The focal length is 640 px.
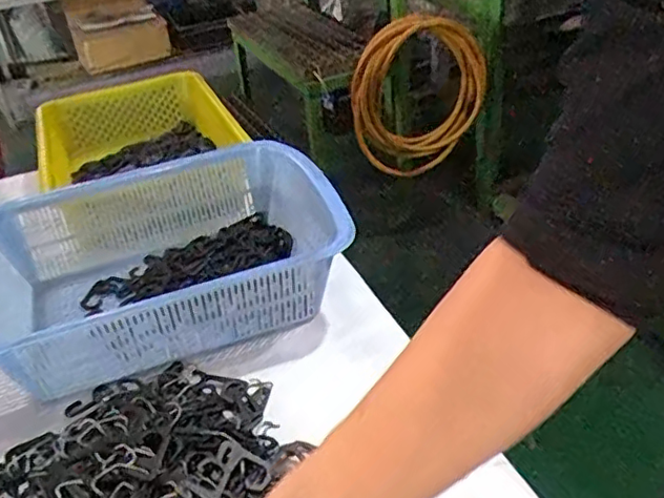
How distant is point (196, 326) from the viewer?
1.881ft

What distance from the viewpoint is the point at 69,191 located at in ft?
2.322

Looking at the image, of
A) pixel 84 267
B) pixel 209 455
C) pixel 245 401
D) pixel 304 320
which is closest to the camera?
pixel 209 455

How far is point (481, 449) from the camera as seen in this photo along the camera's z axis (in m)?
0.330

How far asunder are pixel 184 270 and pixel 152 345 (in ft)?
0.523

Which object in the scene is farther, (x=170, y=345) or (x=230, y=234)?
(x=230, y=234)

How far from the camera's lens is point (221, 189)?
77.2cm

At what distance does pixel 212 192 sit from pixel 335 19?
198.5 centimetres

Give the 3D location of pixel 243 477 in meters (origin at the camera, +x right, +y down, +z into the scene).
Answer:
(-0.064, 0.165, 0.457)

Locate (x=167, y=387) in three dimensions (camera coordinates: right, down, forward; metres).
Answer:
(-0.146, 0.123, 0.560)

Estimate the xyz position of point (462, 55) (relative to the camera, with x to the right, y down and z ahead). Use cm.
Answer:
(34.1, -50.6, 167.6)

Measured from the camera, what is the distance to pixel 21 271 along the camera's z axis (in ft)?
2.233

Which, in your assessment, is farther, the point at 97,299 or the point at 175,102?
the point at 175,102

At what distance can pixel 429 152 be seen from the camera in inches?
69.16

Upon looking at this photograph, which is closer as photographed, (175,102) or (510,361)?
(510,361)

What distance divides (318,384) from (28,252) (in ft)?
1.171

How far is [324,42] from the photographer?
2537 millimetres

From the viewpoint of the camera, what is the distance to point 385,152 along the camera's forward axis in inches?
68.17

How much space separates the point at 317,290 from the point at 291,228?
13.9cm

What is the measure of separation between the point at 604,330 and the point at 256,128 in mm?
2210

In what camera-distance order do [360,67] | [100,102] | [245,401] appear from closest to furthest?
[245,401] → [100,102] → [360,67]

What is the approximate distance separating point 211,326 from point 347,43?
213.7 cm

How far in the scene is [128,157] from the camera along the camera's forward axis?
995 millimetres
